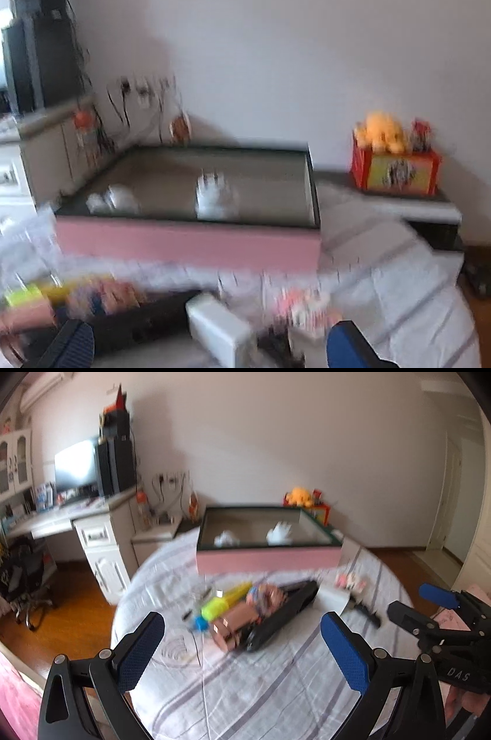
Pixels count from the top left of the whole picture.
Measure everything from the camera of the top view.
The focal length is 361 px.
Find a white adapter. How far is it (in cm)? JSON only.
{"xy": [218, 330], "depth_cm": 23.7}
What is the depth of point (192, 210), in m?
0.451
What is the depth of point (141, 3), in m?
1.200
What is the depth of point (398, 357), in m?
0.235
